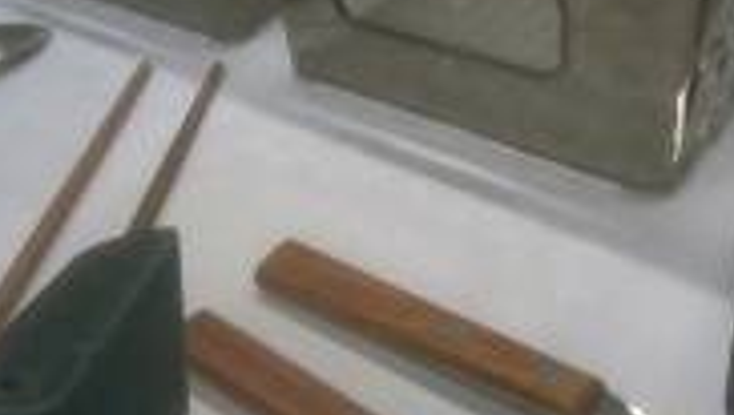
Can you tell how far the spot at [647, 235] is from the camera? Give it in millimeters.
The spot at [647, 235] appears at a camera distance of 244 mm.
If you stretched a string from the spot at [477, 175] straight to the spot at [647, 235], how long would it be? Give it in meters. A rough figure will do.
The distance from the spot at [477, 175] to the spot at [647, 235] is 0.06 m.
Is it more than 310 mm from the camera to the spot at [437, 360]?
no
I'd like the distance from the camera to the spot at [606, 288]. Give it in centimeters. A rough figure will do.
Seen from the camera, the spot at [606, 288] lies at a depth of 23 cm.
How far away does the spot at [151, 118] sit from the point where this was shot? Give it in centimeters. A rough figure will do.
Seen from the camera, the spot at [151, 118] lies at a depth of 32 cm.
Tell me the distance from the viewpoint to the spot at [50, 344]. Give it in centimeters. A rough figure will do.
From the lens, the spot at [50, 344] is about 7 cm away.
